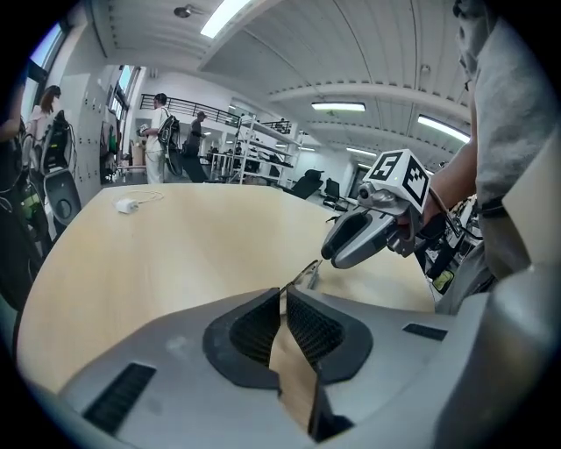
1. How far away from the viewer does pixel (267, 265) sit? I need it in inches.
8.8
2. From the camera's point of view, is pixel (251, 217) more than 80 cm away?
No.
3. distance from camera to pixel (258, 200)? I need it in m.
0.594
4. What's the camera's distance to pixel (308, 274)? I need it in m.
0.226
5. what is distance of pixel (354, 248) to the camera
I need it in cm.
15.5
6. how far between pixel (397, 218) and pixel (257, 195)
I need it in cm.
63.5
